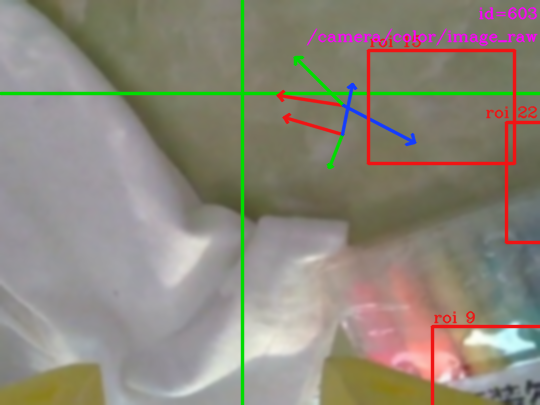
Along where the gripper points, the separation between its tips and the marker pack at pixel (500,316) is 3 inches.
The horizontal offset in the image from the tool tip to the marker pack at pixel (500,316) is 4 inches right.
